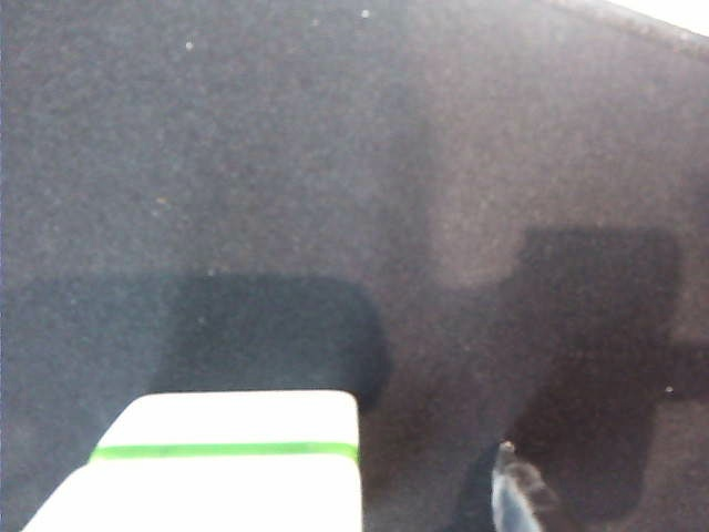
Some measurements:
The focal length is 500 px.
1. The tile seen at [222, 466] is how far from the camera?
roughly 73 mm
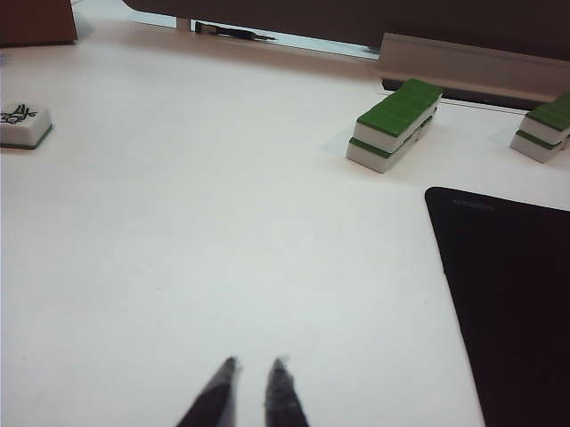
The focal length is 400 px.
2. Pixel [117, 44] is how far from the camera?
roughly 574 mm
